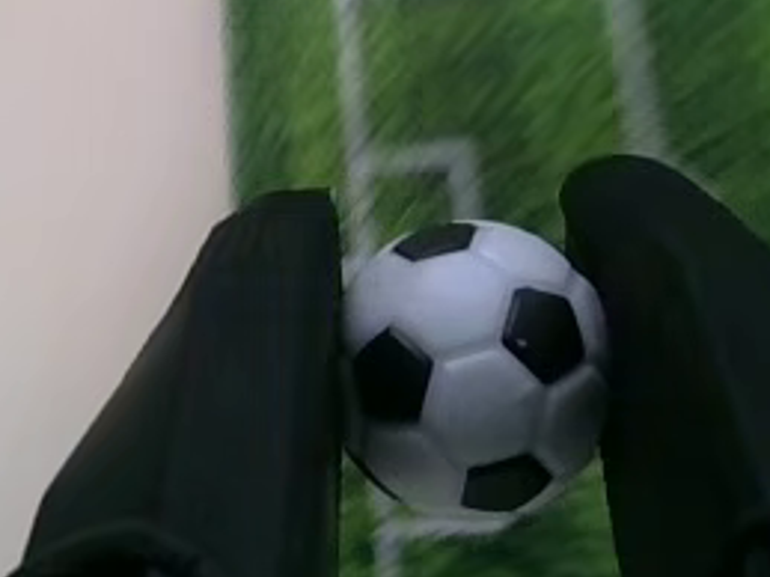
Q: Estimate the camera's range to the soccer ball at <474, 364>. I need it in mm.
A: 80 mm
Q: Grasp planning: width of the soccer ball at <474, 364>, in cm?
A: 1.8 cm
